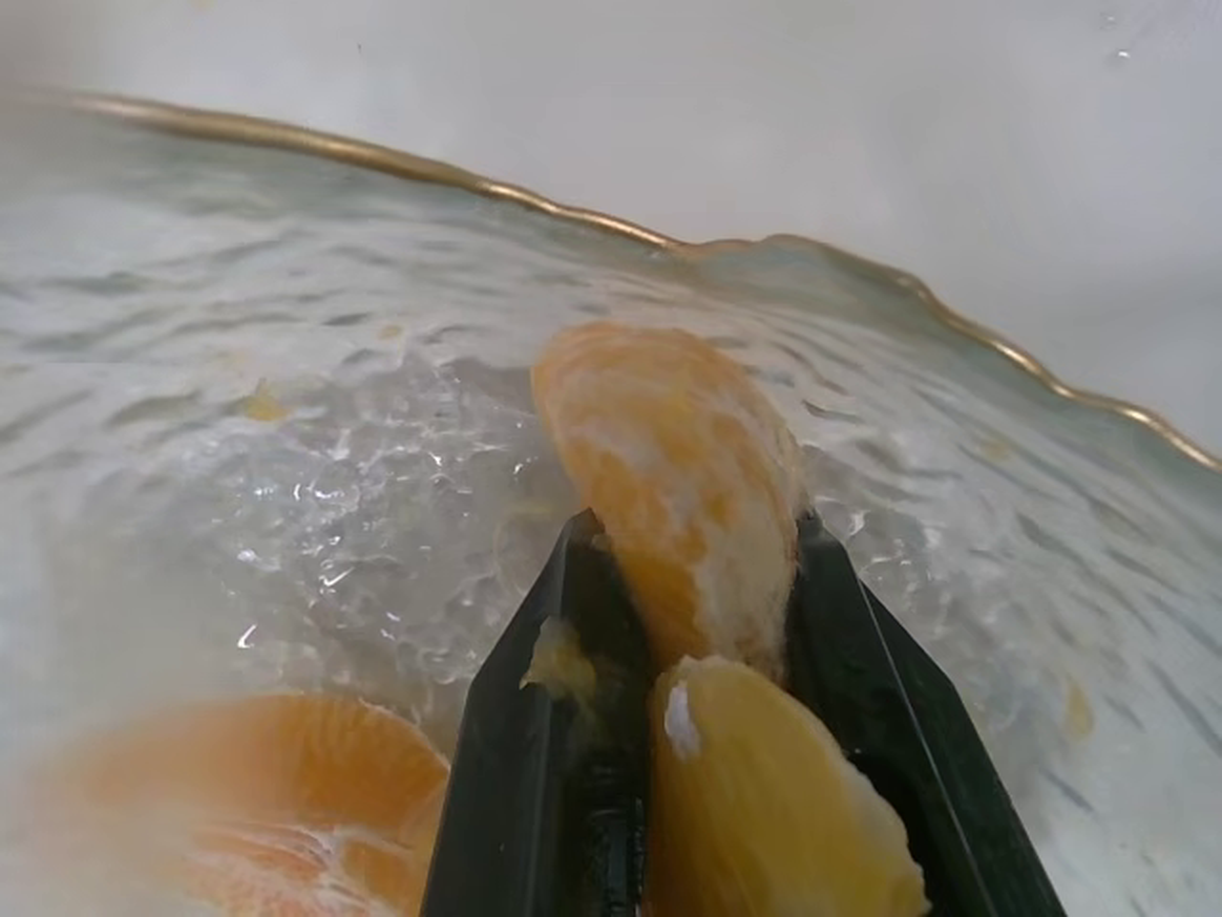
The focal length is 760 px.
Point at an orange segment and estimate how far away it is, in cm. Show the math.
Position in the image: (676, 449)
Edges: (616, 325), (780, 660)
Span in the image = √((780 - 616)² + (660 - 325)²) = 373 px
Actual span ≈ 4.0 cm
Distance = focal length × actual span / span in the image = 760 × 4.0 / 373 = 8.2 cm
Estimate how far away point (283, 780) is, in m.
0.102
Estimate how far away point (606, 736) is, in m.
0.064
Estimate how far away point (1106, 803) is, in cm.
9.9
